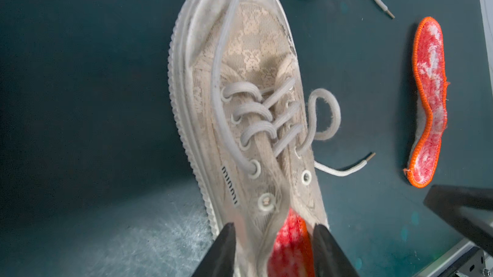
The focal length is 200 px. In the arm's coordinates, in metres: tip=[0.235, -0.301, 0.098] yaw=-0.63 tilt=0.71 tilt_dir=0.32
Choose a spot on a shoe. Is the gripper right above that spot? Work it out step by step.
Shoe: pixel (246, 133)
Spot straight below the gripper: (276, 239)
Error right in the image ≈ -0.011 m
Error up in the image ≈ 0.047 m
Image right, in the arm's axes = (cos(yaw), sin(yaw)) = (cos(-0.63), sin(-0.63)) = (0.808, -0.589)
Image up, in the arm's axes = (-sin(yaw), cos(yaw)) = (0.589, 0.808)
Move = error right × image right + error up × image up = -0.011 × (0.808, -0.589) + 0.047 × (0.589, 0.808) = (0.019, 0.044) m
New position = tip + move = (0.235, -0.301) + (0.019, 0.044) = (0.254, -0.257) m
Distance to move = √(0.019² + 0.044²) = 0.048 m
Lined up (within 0.02 m)? 0.048 ≥ 0.02, so no
